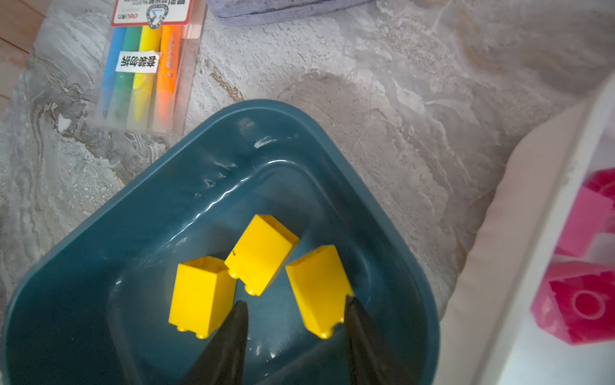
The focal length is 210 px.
Query: Which of the yellow brick at (316, 289) or the marker pack at (143, 66) could a straight wire from the camera reach using the shorter length?
Result: The yellow brick.
Query: Would it be wrong to deny that the yellow brick at (316, 289) is to the left of the marker pack at (143, 66), from the camera's perspective?
Result: No.
Query: If x were measured leftward from the right edge, which of the teal tub at (133, 206) and the image centre would have the higher x, the object or the centre?
Result: The object.
Query: Which way should the wrist shift in the image, left or right, to go from hovering above the yellow brick at (316, 289) to hovering above the marker pack at (143, 66)?
Result: Left.
Query: In image coordinates where y increases downward, which object has the smaller y value: the yellow brick at (316, 289) or the marker pack at (143, 66)?
Result: The marker pack.
Query: Pushing the teal tub at (133, 206) rightward: does that bring it nearer the image centre?
Result: Yes.
